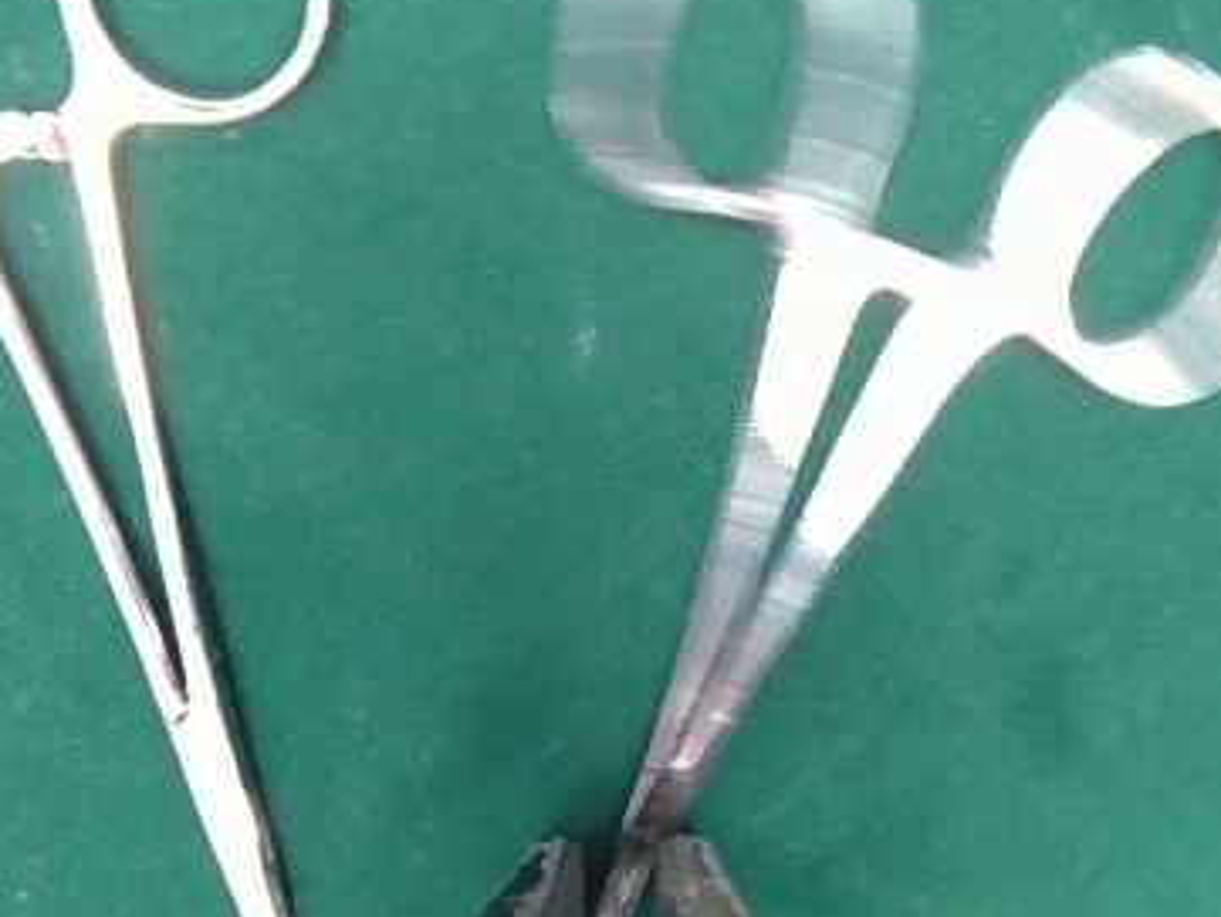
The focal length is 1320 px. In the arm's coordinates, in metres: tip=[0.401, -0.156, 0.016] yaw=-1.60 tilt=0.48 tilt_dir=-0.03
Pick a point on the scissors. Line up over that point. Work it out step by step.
Scissors: at (116, 99)
Where the gripper would land: (625, 854)
Offset right in the picture ~ -0.044 m
Offset up in the picture ~ 0.079 m
Picture right, in the arm's axes = (cos(yaw), sin(yaw)) = (cos(-1.60), sin(-1.60)) = (-0.029, -1.000)
Picture up, in the arm's axes = (-sin(yaw), cos(yaw)) = (1.000, -0.029)
Move = offset right * picture right + offset up * picture up = -0.044 * (-0.029, -1.000) + 0.079 * (1.000, -0.029) = (0.080, 0.042) m
Goal = tip + move = (0.401, -0.156) + (0.080, 0.042) = (0.481, -0.114) m
Length of the move = sqrt(0.080**2 + 0.042**2) = 0.090 m
Lined up to begin with (within 0.02 m)? 0.090 >= 0.02, so no
